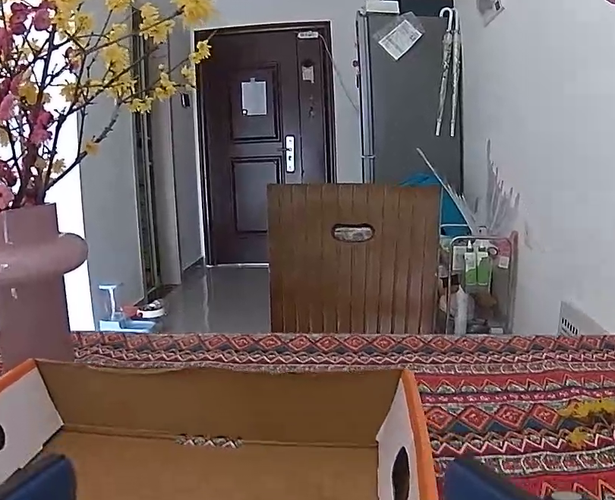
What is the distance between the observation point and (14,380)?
1.367 ft

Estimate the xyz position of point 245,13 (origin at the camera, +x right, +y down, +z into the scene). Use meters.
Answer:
(-0.473, -1.969, 4.372)

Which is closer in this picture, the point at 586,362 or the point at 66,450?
the point at 66,450

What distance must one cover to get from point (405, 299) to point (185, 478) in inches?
35.90

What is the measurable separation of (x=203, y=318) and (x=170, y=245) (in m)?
0.77

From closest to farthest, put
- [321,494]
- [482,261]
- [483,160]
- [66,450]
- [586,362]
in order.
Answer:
[321,494] → [66,450] → [586,362] → [482,261] → [483,160]

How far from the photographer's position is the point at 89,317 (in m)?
2.89

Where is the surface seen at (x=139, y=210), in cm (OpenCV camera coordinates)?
(-108.9, -27.1, 357.9)

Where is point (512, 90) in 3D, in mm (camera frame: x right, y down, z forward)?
(794, -635, 2040)

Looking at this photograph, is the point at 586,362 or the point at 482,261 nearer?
the point at 586,362

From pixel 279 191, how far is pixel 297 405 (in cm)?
89.8

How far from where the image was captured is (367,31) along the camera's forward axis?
2.99 meters

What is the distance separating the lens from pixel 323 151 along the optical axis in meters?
4.82

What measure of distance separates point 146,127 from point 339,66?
1.67m

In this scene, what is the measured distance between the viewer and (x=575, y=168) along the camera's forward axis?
146.7 centimetres

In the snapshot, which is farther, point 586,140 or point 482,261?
point 482,261

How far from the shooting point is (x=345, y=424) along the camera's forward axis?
43.6 centimetres

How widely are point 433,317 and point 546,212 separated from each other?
742mm

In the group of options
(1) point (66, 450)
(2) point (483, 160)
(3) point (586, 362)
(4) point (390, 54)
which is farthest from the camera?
(4) point (390, 54)

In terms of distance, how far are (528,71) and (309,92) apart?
10.223ft

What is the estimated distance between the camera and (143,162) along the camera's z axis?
3686mm

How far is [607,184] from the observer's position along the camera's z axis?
4.111 ft

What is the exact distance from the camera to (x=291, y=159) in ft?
15.97
